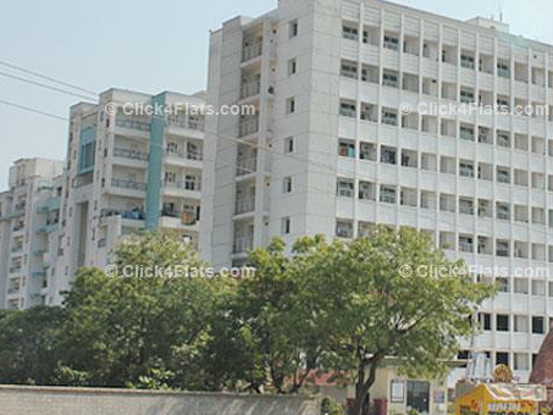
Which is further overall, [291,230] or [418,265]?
[291,230]

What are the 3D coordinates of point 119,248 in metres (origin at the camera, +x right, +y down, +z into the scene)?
(-7.63, 1.98, 53.83)

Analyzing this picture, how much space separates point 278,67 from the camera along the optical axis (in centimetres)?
7545

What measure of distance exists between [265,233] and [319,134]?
301 inches

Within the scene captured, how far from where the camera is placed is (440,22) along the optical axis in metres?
79.0

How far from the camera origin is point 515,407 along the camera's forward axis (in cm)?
3860

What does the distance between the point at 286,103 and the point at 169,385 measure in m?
31.9

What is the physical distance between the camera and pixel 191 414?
41.3m

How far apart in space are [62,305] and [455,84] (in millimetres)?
33367

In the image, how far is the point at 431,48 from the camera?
258 ft

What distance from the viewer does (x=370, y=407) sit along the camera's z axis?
5954 cm

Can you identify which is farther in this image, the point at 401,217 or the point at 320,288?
the point at 401,217

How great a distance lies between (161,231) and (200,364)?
12248 millimetres

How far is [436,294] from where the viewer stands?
1633 inches

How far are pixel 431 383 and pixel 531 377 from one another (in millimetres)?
7020

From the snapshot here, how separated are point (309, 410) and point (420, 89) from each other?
37294 mm

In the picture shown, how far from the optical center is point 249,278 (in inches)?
1825

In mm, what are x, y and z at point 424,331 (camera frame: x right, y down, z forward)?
(5645, 4741, 41732)

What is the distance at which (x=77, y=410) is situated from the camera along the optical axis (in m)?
38.1

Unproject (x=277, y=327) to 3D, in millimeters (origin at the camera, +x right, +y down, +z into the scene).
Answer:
(50, 4696, 42935)

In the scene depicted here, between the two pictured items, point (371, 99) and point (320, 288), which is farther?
point (371, 99)
